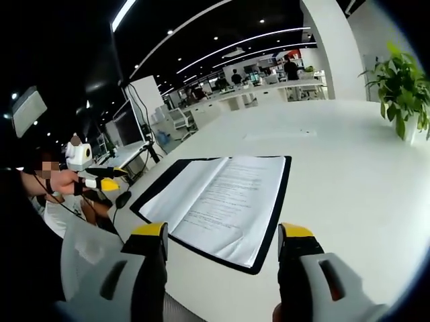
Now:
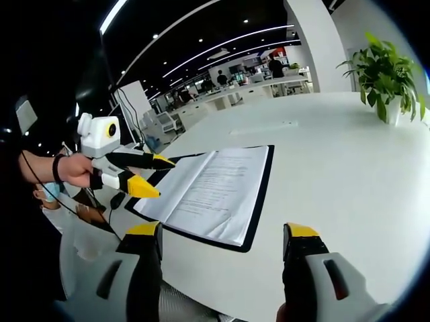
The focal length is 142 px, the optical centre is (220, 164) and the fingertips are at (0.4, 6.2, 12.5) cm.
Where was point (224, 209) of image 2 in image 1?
[235, 227]
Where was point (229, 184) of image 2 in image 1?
[242, 198]
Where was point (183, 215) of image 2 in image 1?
[191, 227]
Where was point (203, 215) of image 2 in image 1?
[212, 231]
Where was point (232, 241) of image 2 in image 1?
[242, 263]
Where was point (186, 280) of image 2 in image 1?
[192, 296]
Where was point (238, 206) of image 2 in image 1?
[251, 225]
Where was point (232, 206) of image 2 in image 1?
[245, 224]
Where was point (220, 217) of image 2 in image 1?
[230, 235]
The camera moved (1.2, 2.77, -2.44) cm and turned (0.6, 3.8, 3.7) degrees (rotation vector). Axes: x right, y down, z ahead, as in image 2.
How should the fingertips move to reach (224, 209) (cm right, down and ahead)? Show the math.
In image 1: (235, 227)
Lens distortion: too large to triangulate
Depth ≈ 26.4 cm
Right of the camera ≈ 0.6 cm
Down from the camera ≈ 8.7 cm
From the fingertips = (right, down, depth) − fingertips = (0.6, 8.7, 26.4) − (0.4, 6.2, 12.5) = (0.2, 2.5, 13.9) cm
Is that point where the fingertips would close? no
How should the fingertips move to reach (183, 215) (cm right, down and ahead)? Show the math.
In image 1: (191, 227)
Lens distortion: too large to triangulate
Depth ≈ 28.9 cm
Right of the camera ≈ -8.3 cm
Down from the camera ≈ 11.1 cm
From the fingertips = (right, down, depth) − fingertips = (-8.3, 11.1, 28.9) − (0.4, 6.2, 12.5) = (-8.7, 4.9, 16.4) cm
Is that point where the fingertips would close? no
